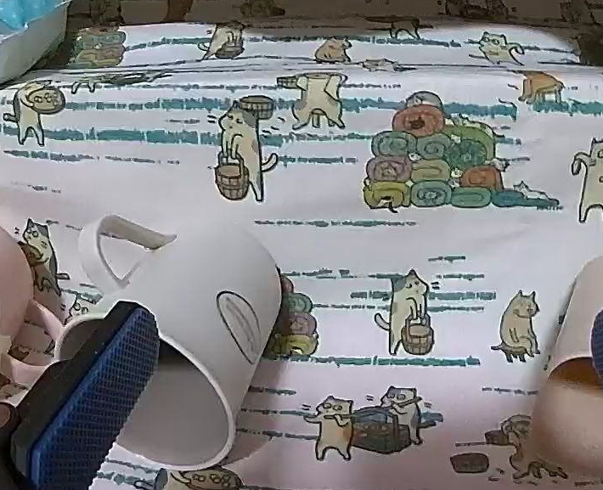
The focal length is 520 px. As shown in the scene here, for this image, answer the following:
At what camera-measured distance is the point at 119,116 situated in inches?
10.50

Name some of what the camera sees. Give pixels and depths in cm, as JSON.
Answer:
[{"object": "cat-print cloth", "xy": [420, 346], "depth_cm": 29.4}]

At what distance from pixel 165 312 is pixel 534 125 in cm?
20.1

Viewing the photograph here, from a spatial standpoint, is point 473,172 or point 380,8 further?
point 380,8

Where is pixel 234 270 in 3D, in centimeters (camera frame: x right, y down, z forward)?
(-3.3, 1.3, 25.4)

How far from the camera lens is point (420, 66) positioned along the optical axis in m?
0.28

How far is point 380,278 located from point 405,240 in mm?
27

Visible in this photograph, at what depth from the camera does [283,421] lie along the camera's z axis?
0.25 meters

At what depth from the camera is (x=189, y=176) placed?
0.907 ft

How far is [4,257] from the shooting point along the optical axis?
27.2 centimetres

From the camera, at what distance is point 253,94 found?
25.5 cm

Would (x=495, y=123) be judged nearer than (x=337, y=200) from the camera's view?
Yes

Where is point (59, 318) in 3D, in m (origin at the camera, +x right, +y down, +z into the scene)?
(-0.165, 0.055, 0.327)

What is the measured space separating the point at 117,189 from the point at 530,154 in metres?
0.23

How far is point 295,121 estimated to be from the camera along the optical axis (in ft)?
0.85

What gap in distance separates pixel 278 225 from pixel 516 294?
14.3cm

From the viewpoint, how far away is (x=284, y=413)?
0.843ft

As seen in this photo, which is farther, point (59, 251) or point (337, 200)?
point (59, 251)
